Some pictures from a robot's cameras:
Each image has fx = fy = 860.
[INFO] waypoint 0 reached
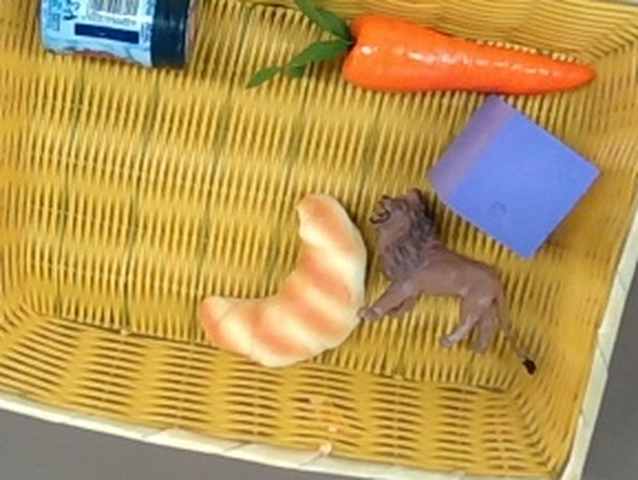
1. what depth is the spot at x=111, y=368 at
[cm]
It's about 53.2 cm away.
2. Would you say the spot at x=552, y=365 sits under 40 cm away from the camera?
nope
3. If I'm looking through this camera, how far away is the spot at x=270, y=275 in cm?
That's 53.8 cm.
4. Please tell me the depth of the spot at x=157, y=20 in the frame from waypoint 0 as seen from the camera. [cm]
44.6 cm.
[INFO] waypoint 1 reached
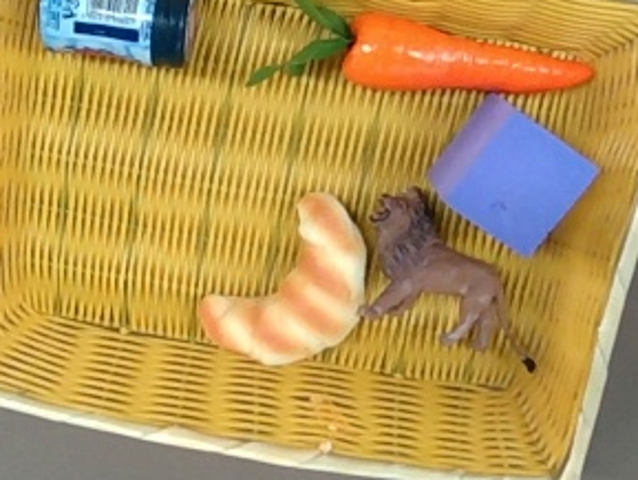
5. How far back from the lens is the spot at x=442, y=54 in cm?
The depth is 46.7 cm.
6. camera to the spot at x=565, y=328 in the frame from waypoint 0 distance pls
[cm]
Close to 50.7 cm.
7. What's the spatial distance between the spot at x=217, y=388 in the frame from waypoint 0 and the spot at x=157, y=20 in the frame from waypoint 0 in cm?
Close to 22.5 cm.
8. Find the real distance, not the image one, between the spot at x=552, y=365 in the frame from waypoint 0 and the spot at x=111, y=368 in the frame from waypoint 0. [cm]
Around 26.9 cm, point to point.
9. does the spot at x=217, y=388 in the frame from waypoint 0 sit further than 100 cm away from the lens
nope
